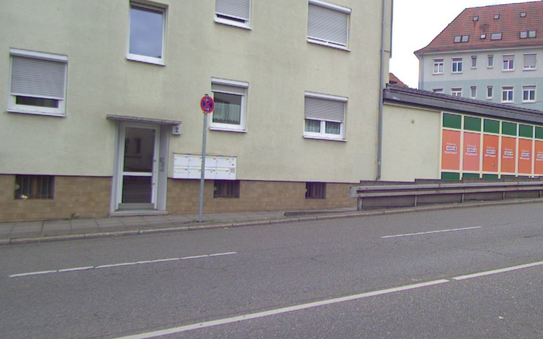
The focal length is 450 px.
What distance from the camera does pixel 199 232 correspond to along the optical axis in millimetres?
9588

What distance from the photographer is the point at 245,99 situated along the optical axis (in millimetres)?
13310

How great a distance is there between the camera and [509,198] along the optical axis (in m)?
14.9

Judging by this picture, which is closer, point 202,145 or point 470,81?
point 202,145

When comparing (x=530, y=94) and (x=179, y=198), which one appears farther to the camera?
(x=530, y=94)

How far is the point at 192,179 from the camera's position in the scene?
12767 mm

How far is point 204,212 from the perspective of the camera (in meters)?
12.3

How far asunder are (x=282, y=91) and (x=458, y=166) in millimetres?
8048

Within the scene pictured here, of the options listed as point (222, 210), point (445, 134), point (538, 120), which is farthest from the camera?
point (538, 120)

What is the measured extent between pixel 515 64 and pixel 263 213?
44864mm

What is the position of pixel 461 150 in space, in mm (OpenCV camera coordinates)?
(7580, -714, 17041)

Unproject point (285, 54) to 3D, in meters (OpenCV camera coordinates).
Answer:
(0.45, -3.38, 13.78)

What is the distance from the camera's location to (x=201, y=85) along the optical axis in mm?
12757

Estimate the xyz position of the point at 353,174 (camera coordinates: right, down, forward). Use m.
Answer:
(2.76, 0.15, 14.91)

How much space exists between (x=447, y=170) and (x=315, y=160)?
5966 millimetres

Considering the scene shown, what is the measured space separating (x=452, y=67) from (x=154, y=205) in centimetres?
4793

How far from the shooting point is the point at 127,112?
39.4 feet

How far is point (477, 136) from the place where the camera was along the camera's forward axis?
17.4m

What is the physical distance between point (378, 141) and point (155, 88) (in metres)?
7.43

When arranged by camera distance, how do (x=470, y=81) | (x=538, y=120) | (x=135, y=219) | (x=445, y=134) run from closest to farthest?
(x=135, y=219) < (x=445, y=134) < (x=538, y=120) < (x=470, y=81)

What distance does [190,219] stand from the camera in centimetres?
1092

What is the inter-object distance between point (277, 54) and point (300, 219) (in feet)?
17.0

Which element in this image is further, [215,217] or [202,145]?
[202,145]
